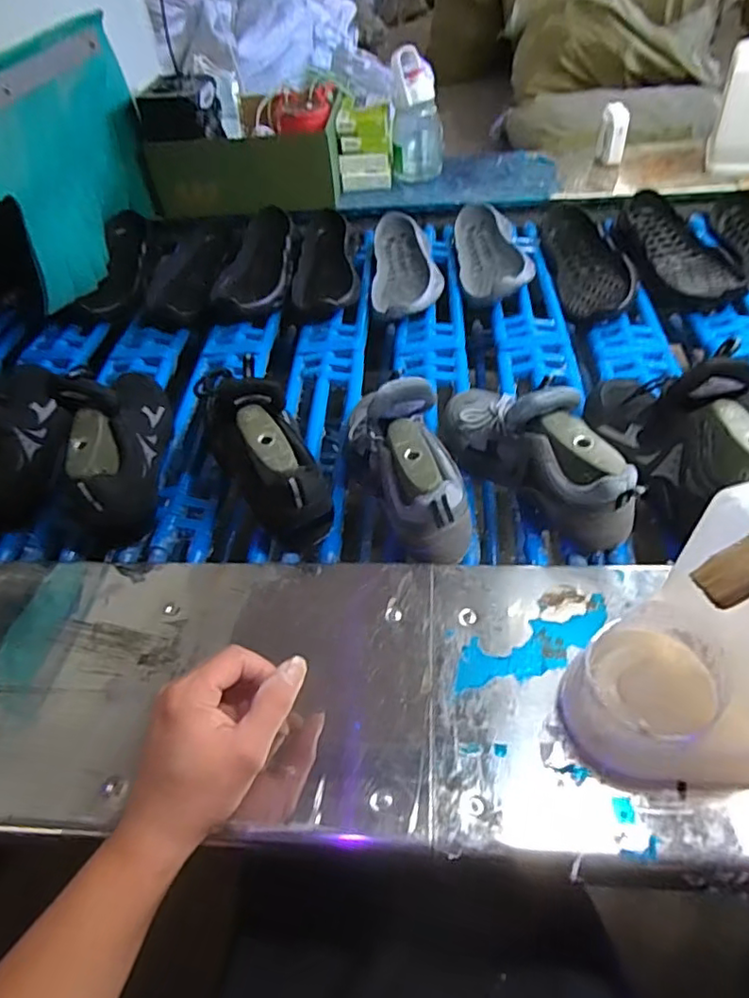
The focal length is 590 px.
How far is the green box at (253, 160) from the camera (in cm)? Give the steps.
Edges: (153, 193), (337, 154)
Physical size: about 34.6 cm
Size in pixels = sqrt((337 - 153)^2 + (193 - 154)^2) = 188 px
Distance = focal length * physical size / size in pixels = 590 * 34.6 / 188 = 108.6 cm
